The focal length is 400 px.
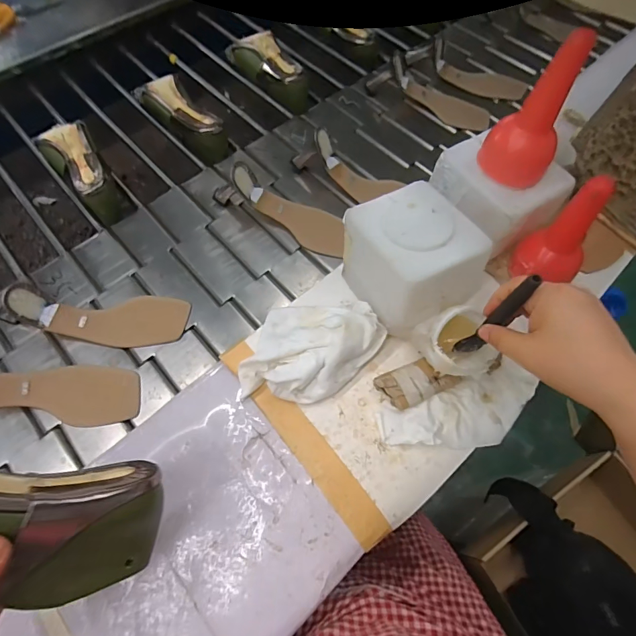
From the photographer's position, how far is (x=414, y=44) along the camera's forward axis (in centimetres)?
85.7

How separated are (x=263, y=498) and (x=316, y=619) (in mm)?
124

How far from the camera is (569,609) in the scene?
511 millimetres

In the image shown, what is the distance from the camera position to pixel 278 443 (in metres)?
0.41

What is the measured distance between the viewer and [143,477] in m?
0.30

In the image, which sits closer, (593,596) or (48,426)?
(48,426)

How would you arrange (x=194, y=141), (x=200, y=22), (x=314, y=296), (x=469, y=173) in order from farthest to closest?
1. (x=200, y=22)
2. (x=194, y=141)
3. (x=314, y=296)
4. (x=469, y=173)

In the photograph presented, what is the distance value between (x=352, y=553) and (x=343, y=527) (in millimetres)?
25

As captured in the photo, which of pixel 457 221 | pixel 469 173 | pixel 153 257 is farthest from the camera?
pixel 153 257

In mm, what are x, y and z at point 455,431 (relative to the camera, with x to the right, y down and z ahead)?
(145, 120, 419)

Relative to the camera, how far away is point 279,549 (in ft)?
1.23

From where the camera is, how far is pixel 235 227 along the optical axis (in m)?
0.61

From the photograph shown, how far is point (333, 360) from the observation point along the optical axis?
1.349 feet

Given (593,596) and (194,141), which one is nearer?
(593,596)

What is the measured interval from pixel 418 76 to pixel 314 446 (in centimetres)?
75.8

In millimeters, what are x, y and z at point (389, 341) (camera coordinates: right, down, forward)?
(84, 28, 465)

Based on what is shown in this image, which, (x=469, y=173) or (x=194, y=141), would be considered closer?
(x=469, y=173)

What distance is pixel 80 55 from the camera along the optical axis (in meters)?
0.79

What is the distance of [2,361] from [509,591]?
75.6cm

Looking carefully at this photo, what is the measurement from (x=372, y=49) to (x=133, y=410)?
31.43 inches

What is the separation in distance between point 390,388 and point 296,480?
13.3 centimetres

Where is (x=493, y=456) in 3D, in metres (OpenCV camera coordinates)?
(0.478, 0.378, 1.082)

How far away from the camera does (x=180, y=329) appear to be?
52.6 cm
